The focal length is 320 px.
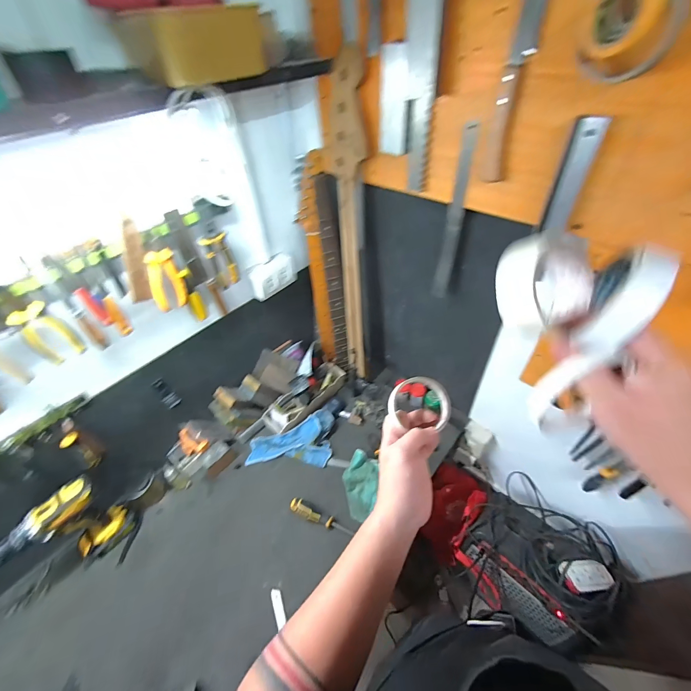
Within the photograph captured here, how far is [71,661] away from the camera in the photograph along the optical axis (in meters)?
0.639

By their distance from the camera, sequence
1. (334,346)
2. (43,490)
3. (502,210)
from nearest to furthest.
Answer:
(502,210)
(43,490)
(334,346)

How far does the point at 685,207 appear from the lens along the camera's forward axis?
39.4cm

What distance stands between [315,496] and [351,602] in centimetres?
48.2

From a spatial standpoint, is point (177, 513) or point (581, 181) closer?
point (581, 181)

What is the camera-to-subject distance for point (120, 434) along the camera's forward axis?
75.3 cm

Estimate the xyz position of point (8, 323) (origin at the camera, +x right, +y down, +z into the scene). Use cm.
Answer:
(-50.5, -3.3, 48.0)

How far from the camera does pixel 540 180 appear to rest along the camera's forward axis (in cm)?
47.4

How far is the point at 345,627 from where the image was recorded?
13.44 inches

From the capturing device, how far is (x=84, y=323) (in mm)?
571

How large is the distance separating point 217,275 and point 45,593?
0.802 m

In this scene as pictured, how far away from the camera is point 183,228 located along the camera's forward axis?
639mm

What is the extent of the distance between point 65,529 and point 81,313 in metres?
0.483

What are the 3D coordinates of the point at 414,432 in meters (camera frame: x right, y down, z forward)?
(0.089, 0.112, 0.412)

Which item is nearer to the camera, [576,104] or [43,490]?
[576,104]

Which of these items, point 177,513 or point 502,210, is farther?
point 177,513

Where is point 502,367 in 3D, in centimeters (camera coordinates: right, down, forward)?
(38.1, 5.3, 77.9)

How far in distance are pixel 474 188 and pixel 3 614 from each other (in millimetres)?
1295

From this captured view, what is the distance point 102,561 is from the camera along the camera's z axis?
2.420ft

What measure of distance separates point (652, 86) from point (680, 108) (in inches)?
1.52

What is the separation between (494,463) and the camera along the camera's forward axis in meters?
0.986

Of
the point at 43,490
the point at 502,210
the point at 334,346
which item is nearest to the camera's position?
the point at 502,210

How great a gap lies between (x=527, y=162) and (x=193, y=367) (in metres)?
0.835
